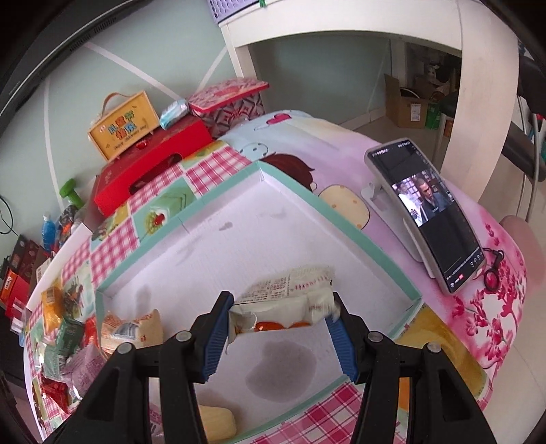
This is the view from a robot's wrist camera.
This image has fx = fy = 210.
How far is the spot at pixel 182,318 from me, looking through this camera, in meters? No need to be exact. 0.19 meters
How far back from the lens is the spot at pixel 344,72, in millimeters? 800 millimeters
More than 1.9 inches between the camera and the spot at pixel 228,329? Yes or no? yes
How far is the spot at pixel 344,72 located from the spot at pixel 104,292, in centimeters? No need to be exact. 127 centimeters
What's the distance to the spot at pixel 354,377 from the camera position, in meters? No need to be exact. 0.06 meters
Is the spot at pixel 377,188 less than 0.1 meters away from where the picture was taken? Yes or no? no
